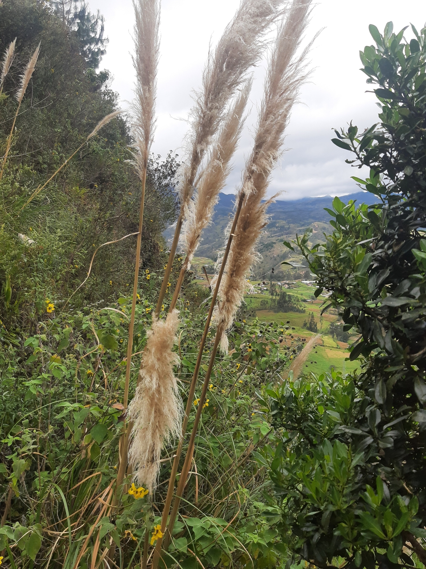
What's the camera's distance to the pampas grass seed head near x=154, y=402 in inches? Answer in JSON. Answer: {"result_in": 46.3}
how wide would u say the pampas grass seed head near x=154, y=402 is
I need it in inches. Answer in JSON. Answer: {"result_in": 5.8}
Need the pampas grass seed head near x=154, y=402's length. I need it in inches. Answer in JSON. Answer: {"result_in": 20.9}
